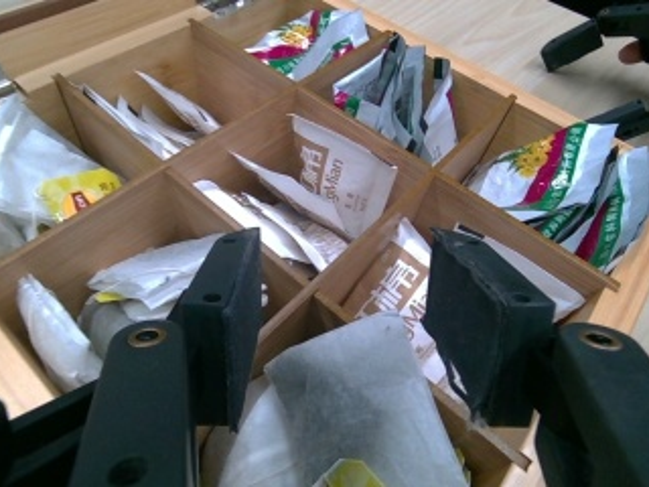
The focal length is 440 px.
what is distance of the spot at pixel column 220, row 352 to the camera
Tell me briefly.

7.1 cm, roughly.

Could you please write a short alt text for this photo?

A black gripper reaches over a divided wooden box holding assorted packets and pouches.

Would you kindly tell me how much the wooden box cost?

I'm sorry, but the price of the box can't be told from the photo.

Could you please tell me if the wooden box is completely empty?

No, it isn't.

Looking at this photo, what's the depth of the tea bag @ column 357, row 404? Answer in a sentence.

I'd say 11.1 cm.

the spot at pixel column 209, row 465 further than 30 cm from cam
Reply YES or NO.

NO

